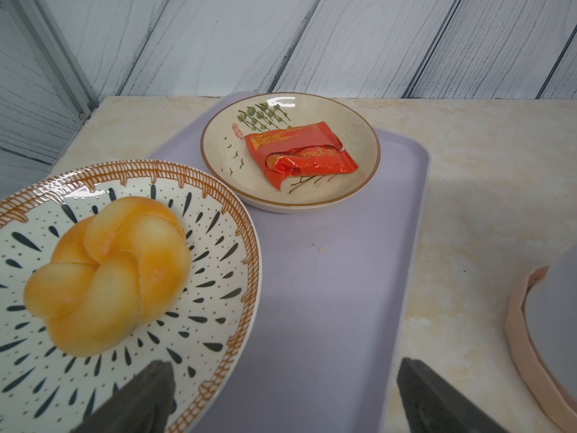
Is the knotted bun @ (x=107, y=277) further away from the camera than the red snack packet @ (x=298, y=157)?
No.
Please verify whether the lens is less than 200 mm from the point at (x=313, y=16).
No.
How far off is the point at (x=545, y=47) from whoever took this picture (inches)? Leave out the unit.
15.0
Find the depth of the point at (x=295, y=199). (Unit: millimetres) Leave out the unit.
230
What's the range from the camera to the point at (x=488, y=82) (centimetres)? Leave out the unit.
40.7
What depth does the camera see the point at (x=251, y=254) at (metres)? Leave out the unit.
0.157
